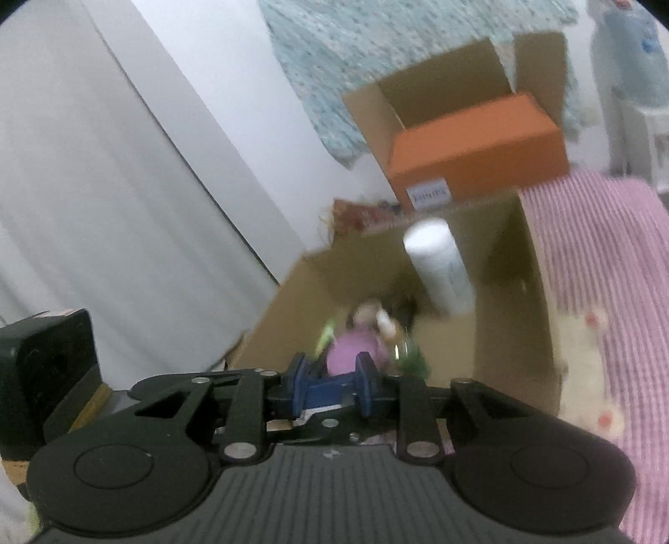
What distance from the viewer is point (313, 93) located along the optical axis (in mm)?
1281

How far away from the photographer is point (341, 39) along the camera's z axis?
103.6cm

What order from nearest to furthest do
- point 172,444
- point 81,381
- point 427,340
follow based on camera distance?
point 172,444, point 81,381, point 427,340

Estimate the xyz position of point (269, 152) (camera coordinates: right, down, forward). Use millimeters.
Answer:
(-241, -512, 1109)

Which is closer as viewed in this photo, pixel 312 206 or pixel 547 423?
pixel 547 423

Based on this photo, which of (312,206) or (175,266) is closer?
(175,266)

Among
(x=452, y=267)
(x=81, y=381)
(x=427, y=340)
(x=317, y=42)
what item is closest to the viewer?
(x=81, y=381)

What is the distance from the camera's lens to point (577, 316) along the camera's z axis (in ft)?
0.810

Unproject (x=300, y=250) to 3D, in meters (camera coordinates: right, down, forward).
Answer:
(-0.124, -0.137, 1.228)

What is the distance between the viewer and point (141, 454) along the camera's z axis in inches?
1.87

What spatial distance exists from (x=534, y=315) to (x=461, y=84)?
82.8 centimetres

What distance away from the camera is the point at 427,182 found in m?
0.653

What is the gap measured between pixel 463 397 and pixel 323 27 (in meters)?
1.484

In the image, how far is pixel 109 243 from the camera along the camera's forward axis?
921mm

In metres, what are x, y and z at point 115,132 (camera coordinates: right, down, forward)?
(-0.853, -0.602, 0.897)

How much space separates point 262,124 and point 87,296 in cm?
91.9

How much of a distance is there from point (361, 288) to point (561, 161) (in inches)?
20.09

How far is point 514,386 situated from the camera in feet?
0.789

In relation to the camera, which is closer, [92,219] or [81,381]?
[81,381]

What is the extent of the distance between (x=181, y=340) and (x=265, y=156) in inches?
30.97

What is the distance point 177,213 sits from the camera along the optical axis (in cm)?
113.0

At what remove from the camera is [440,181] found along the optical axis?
0.639 m

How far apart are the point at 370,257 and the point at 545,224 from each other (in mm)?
258
